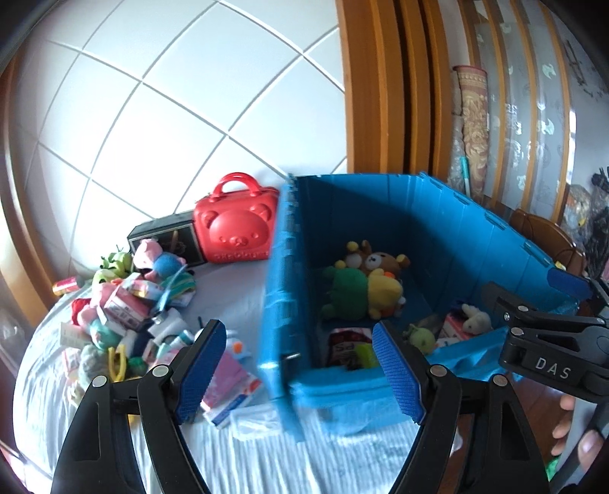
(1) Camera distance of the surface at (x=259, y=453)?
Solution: Somewhere near 0.301m.
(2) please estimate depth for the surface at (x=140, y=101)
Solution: I'd estimate 0.550m.
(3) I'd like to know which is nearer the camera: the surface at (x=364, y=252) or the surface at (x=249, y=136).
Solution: That's the surface at (x=364, y=252).
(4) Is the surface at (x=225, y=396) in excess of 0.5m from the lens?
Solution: no
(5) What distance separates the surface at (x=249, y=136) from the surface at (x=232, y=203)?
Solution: 0.282m or so.
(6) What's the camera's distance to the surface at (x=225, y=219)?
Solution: The depth is 0.700m.
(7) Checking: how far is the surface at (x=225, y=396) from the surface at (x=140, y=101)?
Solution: It comes to 0.954m.
